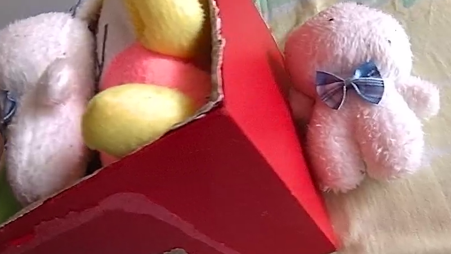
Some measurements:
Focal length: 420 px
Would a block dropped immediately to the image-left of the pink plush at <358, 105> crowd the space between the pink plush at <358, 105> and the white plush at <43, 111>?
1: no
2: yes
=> 2
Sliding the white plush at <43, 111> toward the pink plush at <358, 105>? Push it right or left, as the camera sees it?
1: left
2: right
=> 2
